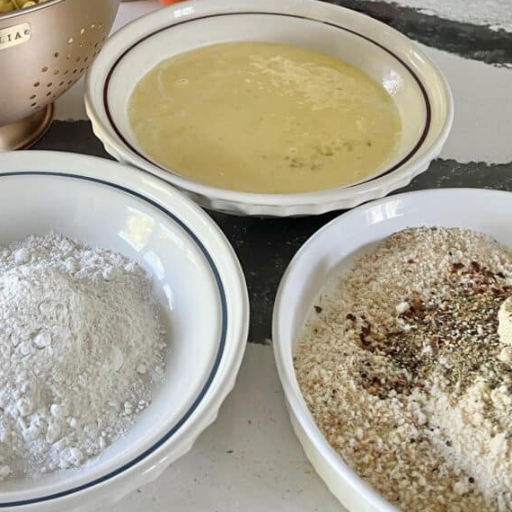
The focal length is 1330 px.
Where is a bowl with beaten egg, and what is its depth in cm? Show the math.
Position in the image: (270, 104)
Opposite edges: (88, 88), (449, 121)
Size in pixels = √((449 - 88)² + (121 - 88)²) = 363 px
Real size ≈ 24.4 cm
Distance from the camera = focal length × real size / size in pixels = 1330 × 24.4 / 363 = 89.4 cm
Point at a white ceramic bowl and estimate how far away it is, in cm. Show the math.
Position in the image: (281, 27)
Opposite edges: (91, 68), (449, 107)
Size in pixels = √((449 - 91)² + (107 - 68)²) = 360 px
Real size ≈ 24.6 cm
Distance from the camera = focal length × real size / size in pixels = 1330 × 24.6 / 360 = 90.9 cm
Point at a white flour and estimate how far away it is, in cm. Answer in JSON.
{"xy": [12, 358], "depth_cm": 71.4}
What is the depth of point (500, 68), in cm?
98.8
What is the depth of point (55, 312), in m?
0.73
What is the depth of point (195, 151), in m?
0.86
